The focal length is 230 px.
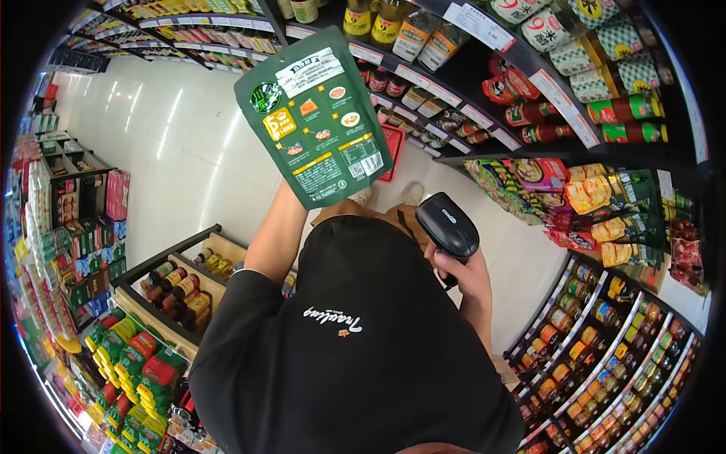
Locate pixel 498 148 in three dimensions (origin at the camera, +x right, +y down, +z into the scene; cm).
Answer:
(46.6, -27.3, 66.3)

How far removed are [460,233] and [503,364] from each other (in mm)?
1009

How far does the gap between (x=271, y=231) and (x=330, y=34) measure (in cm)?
33.4

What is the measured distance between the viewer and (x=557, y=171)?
45.9 centimetres

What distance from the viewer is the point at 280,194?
0.384 m

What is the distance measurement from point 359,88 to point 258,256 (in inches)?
12.42

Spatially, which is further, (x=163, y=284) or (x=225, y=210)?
(x=225, y=210)

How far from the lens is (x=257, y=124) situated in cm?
29.8

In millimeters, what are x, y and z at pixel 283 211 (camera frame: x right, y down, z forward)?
(-133, -31, 381)

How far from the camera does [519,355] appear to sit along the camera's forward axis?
4.744ft

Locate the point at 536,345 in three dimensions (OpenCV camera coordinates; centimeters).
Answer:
(145.2, 96.9, 136.0)

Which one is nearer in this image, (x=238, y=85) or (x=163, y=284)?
(x=238, y=85)

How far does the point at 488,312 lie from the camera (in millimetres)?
343

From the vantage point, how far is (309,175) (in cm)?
34.6

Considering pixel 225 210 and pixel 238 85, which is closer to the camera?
pixel 238 85

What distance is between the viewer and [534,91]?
1.179 ft

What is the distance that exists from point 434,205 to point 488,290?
6.64 inches

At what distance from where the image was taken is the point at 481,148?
30.33 inches

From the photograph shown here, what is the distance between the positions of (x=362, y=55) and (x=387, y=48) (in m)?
0.069

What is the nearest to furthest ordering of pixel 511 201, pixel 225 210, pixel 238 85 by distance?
pixel 238 85, pixel 511 201, pixel 225 210

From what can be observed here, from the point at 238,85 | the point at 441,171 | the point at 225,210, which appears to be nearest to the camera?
the point at 238,85

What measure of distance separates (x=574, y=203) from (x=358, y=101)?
1.726 ft

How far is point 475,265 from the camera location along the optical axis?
0.322 metres
